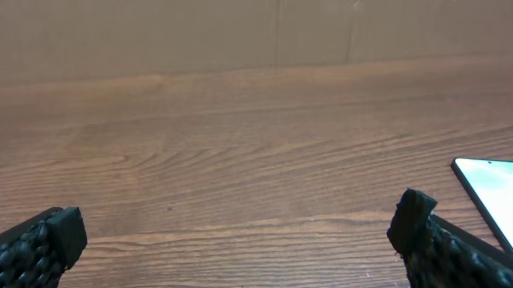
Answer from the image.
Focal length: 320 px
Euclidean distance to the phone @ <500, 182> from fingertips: 37 centimeters.
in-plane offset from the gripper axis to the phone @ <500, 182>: 28 centimeters right, 13 centimeters down.
